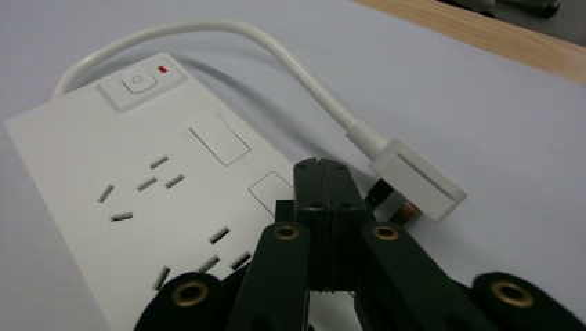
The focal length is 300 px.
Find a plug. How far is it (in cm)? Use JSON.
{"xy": [404, 168], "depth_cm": 11.6}
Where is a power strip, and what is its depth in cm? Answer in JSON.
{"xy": [162, 179], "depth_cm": 12.1}
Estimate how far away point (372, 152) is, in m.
0.129
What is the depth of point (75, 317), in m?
0.114
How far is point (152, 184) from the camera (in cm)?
12.0
